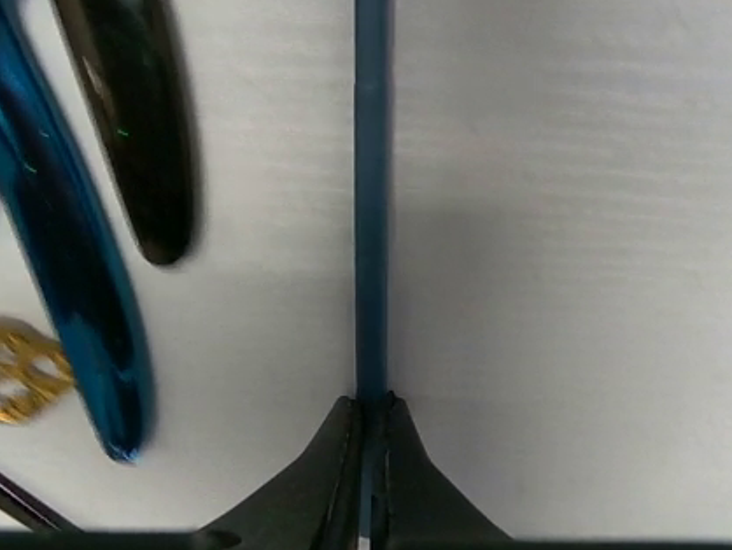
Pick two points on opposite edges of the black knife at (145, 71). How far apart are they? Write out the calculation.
Actual span ≈ 1.8 cm
Endpoints: (84, 91), (183, 60)
Span in pixels = √((183 − 84)² + (91 − 60)²) = 104 px
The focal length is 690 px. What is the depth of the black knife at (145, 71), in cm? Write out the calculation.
Depth = focal length × actual span ÷ span in pixels = 690 × 1.8 ÷ 104 = 11.9 cm
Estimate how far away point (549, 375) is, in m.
0.141
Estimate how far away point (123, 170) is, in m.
0.124
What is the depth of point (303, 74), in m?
0.115
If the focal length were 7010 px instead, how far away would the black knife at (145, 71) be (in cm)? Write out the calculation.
Depth = focal length × actual span ÷ span in pixels = 7010 × 1.8 ÷ 104 = 121.3 cm
